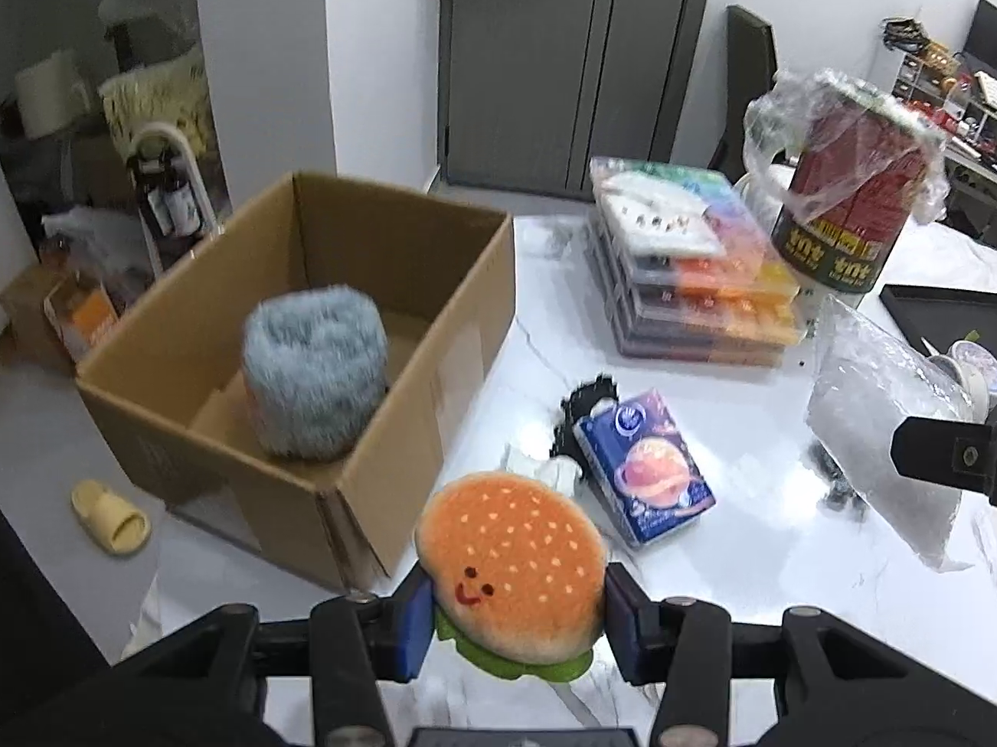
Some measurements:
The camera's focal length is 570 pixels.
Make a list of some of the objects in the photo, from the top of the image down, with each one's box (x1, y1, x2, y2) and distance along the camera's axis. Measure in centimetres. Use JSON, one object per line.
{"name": "clear plastic bag", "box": [744, 70, 949, 223], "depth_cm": 31.2}
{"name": "dark red can", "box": [772, 83, 928, 323], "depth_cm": 29.1}
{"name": "cardboard box", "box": [70, 133, 136, 213], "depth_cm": 119.8}
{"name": "cardboard box", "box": [78, 174, 515, 588], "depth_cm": 27.1}
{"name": "clear plastic bag", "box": [42, 206, 149, 279], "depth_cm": 107.4}
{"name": "cardboard box", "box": [44, 272, 119, 363], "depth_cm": 100.4}
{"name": "gray fuzzy plush toy", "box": [243, 286, 387, 460], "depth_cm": 26.4}
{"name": "clear plastic bag", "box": [806, 296, 972, 570], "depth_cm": 16.1}
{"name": "purple planet box", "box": [574, 390, 715, 546], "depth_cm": 29.3}
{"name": "yellow slipper", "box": [70, 479, 151, 556], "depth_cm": 94.5}

